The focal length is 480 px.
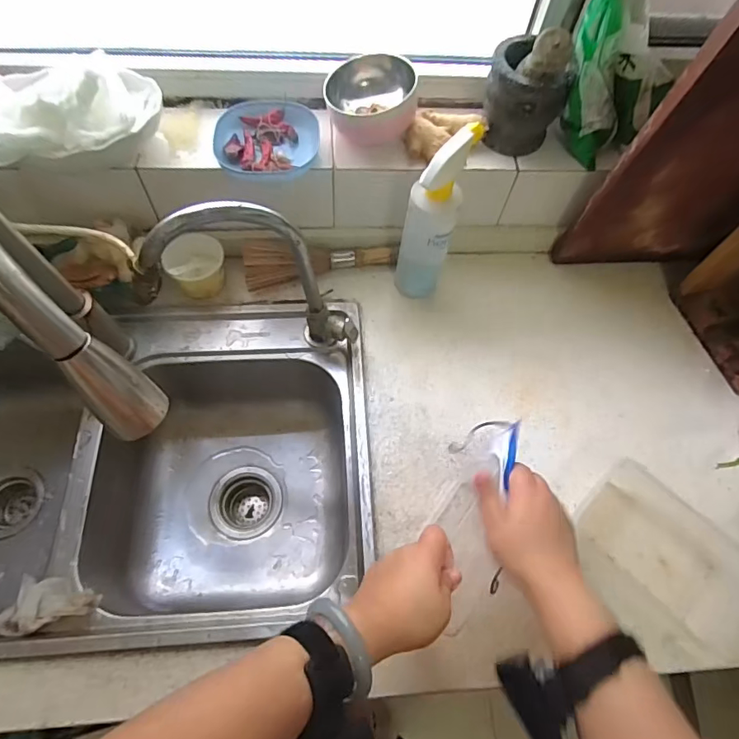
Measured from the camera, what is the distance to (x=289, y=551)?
2.363ft

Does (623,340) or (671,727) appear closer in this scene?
(671,727)

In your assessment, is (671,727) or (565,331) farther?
(565,331)

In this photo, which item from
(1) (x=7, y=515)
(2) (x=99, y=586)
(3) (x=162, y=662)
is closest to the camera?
(3) (x=162, y=662)

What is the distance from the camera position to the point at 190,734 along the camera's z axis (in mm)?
274

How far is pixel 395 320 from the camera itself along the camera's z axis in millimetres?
724

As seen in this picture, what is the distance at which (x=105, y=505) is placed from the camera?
24.92 inches

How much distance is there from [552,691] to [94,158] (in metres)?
0.736

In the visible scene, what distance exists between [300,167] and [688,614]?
2.297 ft

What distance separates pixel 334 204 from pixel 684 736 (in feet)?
2.180

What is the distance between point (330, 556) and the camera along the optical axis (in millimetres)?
714

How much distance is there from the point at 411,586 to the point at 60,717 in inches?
15.54

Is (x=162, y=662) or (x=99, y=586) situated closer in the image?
(x=162, y=662)

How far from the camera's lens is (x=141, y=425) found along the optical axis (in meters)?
0.408

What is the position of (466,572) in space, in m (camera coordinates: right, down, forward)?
(0.112, 0.234, 0.559)

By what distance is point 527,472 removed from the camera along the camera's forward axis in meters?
0.501

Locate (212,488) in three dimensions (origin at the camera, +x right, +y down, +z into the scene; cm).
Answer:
(-24.8, 18.8, 76.4)

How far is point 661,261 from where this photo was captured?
0.787 metres

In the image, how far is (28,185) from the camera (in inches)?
26.26

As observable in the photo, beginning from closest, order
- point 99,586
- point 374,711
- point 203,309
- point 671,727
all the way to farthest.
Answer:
point 671,727 < point 99,586 < point 203,309 < point 374,711

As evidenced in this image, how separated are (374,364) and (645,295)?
46.1cm

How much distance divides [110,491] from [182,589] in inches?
6.88

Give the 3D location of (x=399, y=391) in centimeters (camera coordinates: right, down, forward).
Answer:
(4.1, 3.0, 66.5)
